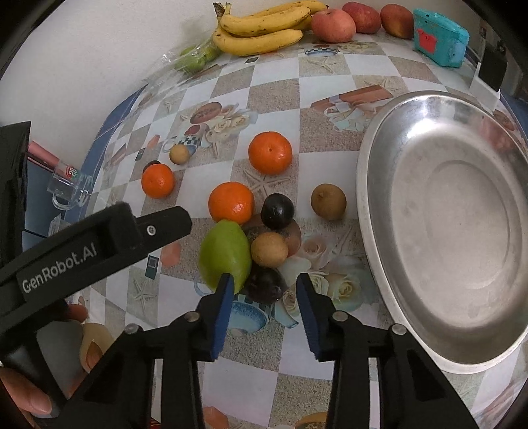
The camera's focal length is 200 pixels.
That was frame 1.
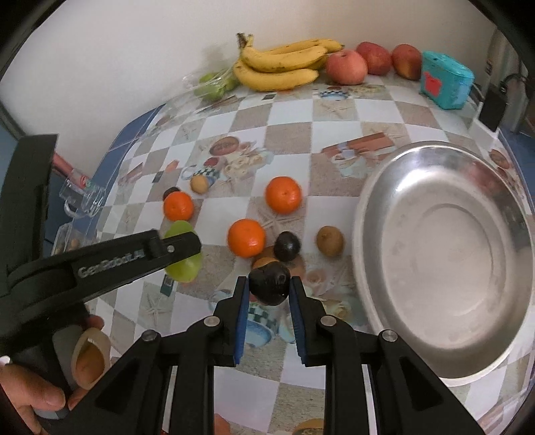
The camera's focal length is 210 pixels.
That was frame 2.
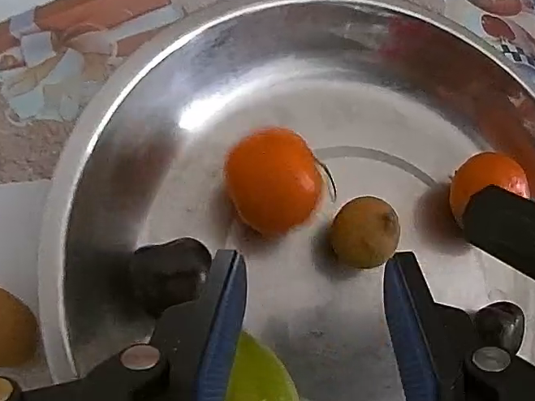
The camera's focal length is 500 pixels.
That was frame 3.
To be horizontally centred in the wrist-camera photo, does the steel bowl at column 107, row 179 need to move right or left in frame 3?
right

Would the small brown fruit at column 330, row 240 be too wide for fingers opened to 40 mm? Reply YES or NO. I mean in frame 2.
NO.

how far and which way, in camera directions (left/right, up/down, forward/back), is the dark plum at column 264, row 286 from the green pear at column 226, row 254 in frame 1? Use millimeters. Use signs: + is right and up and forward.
24, -21, 2

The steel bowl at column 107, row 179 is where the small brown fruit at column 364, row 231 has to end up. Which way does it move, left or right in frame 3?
left

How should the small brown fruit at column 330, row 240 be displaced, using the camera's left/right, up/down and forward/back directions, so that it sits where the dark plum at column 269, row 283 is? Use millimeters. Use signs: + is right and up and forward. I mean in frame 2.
-50, -24, -41

